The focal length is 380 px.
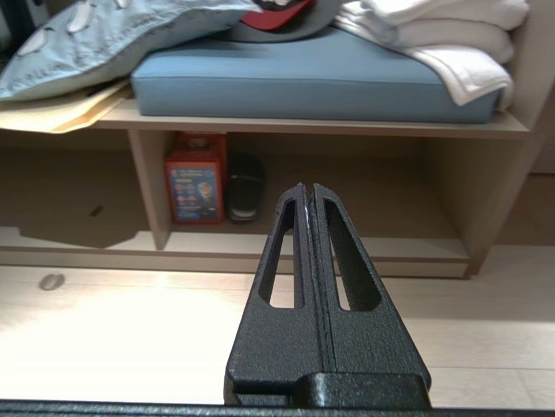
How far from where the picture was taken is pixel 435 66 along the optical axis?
0.726m

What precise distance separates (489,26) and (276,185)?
663 millimetres

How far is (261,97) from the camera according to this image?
0.727 m

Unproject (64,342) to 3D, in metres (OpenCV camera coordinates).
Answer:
(-0.467, 0.293, 0.819)

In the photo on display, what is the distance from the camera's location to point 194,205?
98.5cm

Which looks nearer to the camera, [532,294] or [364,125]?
[364,125]

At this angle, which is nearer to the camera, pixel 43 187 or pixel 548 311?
pixel 548 311

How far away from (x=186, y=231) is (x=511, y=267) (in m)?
0.878

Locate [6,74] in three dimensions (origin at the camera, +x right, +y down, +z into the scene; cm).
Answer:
(-54.3, -26.8, 75.1)

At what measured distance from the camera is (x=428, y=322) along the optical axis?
0.879 metres

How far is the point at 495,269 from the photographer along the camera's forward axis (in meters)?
1.012

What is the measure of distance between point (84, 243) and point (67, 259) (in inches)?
2.46

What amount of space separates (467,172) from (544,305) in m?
0.372

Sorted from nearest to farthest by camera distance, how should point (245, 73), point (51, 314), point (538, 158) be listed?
point (245, 73) → point (51, 314) → point (538, 158)

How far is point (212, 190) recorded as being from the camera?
963mm

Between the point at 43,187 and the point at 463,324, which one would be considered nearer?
the point at 463,324

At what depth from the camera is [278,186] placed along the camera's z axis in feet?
3.811

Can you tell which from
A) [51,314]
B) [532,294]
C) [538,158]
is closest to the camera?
[51,314]

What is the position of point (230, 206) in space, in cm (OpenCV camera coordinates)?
(-12.3, -0.6, 99.7)

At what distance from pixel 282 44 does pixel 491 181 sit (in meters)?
0.561

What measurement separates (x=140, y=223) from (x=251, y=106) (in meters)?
0.490

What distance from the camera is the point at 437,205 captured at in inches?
43.64

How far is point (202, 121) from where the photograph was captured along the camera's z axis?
74.1 cm
